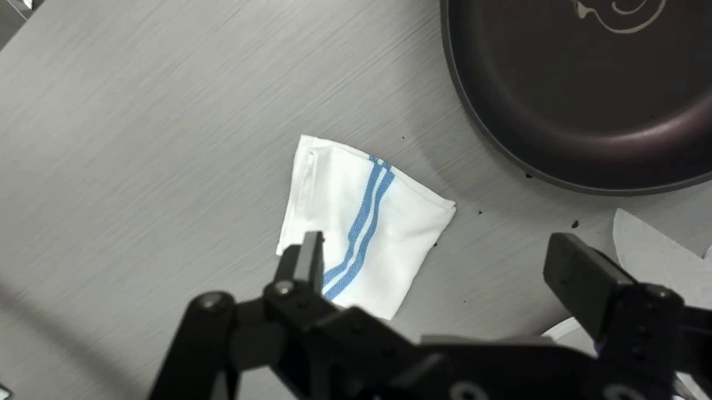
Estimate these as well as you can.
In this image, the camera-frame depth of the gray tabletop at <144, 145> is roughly 40 centimetres.
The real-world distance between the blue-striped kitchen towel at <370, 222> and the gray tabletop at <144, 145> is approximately 24 centimetres.
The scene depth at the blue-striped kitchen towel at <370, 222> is 39 centimetres.
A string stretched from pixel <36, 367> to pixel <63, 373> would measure 3 centimetres.
